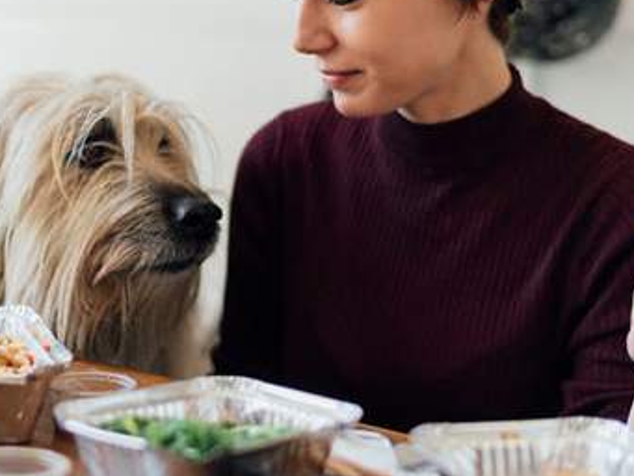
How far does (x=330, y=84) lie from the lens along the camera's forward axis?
171 centimetres

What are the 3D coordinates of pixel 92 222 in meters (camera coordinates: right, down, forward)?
(-0.32, -0.02, 1.90)

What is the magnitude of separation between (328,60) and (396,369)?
0.43 m

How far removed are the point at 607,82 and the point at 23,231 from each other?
68.7 inches

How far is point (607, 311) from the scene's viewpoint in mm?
1692

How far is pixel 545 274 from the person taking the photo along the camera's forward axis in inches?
68.8

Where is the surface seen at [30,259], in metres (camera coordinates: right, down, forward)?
(-0.40, 0.03, 1.89)

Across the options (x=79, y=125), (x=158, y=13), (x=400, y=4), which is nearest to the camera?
(x=400, y=4)

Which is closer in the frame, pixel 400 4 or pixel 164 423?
pixel 164 423

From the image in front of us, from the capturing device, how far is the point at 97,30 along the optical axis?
12.0ft

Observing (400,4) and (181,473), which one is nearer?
(181,473)

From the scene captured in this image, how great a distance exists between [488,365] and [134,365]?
504 mm

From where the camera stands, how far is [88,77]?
2126 millimetres

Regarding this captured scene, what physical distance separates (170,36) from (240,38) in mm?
207

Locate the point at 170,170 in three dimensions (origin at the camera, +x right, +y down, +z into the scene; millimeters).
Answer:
(-222, -103, 2061)

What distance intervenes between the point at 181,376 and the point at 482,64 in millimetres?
610

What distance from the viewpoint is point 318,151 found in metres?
2.01

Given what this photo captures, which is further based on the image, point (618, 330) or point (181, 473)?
point (618, 330)

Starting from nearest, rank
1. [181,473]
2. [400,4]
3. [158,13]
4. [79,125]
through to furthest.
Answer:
[181,473]
[400,4]
[79,125]
[158,13]

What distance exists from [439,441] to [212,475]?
193mm

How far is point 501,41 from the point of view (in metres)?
1.88

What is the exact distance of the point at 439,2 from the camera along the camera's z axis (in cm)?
168

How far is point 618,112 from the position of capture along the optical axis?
10.6 ft
